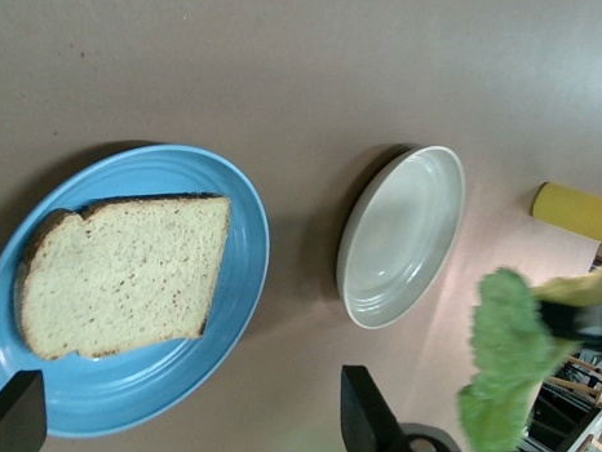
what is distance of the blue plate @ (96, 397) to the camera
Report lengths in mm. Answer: approx. 329 mm
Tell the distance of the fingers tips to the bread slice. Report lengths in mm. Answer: approx. 153 mm
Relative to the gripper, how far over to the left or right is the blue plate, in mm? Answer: 77 mm left
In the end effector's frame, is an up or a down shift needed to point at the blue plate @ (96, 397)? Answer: down
